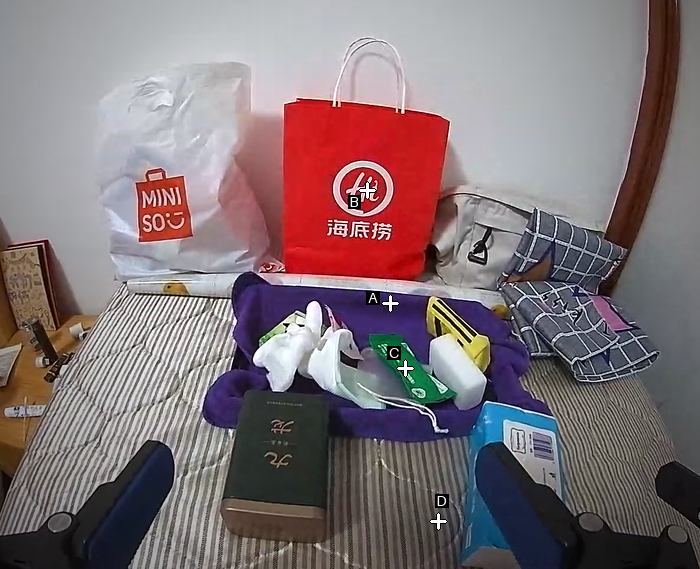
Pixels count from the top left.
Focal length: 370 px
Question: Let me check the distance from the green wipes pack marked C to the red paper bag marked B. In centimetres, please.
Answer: 25.8 centimetres

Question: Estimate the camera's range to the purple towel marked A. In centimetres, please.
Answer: 51.3 centimetres

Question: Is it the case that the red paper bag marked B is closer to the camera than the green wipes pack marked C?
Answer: no

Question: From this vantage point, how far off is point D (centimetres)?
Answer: 27.9 centimetres

